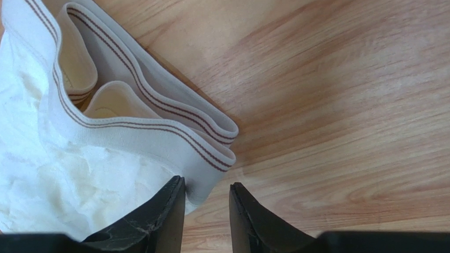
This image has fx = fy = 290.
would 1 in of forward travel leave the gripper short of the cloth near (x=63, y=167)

Yep.

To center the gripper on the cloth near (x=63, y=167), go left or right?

left

